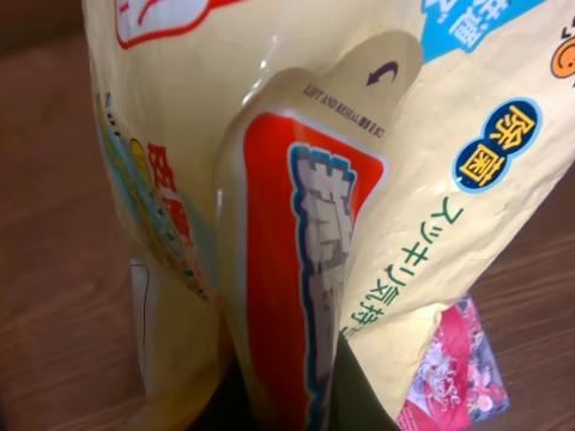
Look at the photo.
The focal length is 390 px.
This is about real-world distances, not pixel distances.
Checking: how far is point (482, 346) from point (35, 389)? roughly 0.447 m
Estimate the camera's range to point (286, 316). roughly 0.063 m
Which one is more distant from the lens: point (482, 346) or point (496, 265)? point (496, 265)
Is it point (237, 369) or point (550, 366) that's closer to the camera? point (237, 369)
Please report the distance between the lens and point (37, 107). roughly 0.440 m
Estimate the camera's range to point (35, 389). roughly 0.395 m
Distance of point (237, 369) relative to point (286, 316)? roughly 0.017 m
How far off is point (550, 366) from point (37, 107)? roughly 0.639 m
